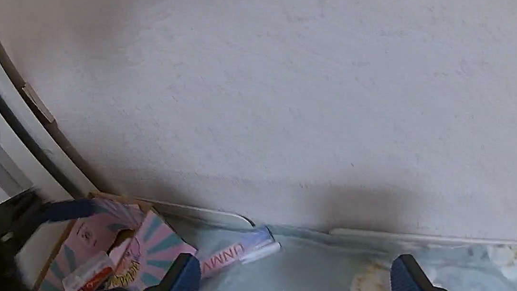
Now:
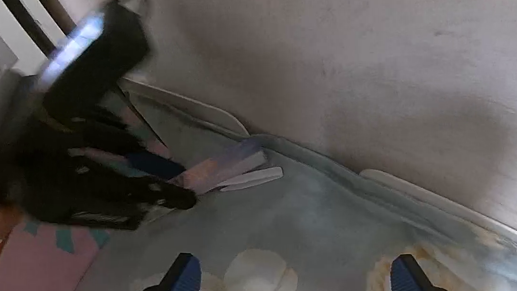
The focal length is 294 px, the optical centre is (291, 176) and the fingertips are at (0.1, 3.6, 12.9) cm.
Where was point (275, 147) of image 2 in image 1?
[271, 231]
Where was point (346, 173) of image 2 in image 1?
[320, 235]
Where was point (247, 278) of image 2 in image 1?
out of view
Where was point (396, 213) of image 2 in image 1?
[356, 249]
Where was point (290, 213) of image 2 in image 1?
[292, 267]
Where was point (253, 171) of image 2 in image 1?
[261, 248]
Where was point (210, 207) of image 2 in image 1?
[240, 276]
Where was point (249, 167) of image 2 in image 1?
[258, 246]
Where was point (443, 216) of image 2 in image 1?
[381, 242]
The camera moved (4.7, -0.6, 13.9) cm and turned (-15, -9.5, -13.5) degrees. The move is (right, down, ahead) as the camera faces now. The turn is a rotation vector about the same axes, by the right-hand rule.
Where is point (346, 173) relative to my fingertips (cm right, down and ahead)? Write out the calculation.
Same point in image 1: (320, 235)
Lens distortion: small
With the camera's turn undone = (320, 235) rotated by (15, 9.5, 13.5) degrees = (363, 169)
Disparity in x = 363 − 346 = 17 px
Pixels from centre = 363 − 291 = 72 px
Depth = (focal length × move right − pixels from centre × move ahead) ÷ disparity = (294 × 4.7 − 72 × 13.9) ÷ 17 = (1381.8 − 1000.8) ÷ 17 = 381 ÷ 17 = 22.4 cm
Right of the camera = (x − centre x) × depth ÷ focal length = (346 − 291) × 22.4 ÷ 294 = 4.2 cm
Down from the camera = (y − centre y) × depth ÷ focal length = (173 − 176) × 22.4 ÷ 294 = -0.2 cm
From the fingertips = (right, down, depth) − fingertips = (4.2, -0.2, 22.4) − (0.1, 3.6, 12.9) = (4.1, -3.8, 9.5) cm
Is that point where the fingertips would close? no
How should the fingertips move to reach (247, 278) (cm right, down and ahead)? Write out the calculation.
Same point in image 1: out of view, so can't triangulate
Depth by eye ≈ 20.4 cm
Right of the camera ≈ -3.2 cm
Down from the camera ≈ 7.5 cm
From the fingertips = (right, down, depth) − fingertips = (-3.2, 7.5, 20.4) − (0.1, 3.6, 12.9) = (-3.3, 3.9, 7.5) cm
Is that point where the fingertips would close? no
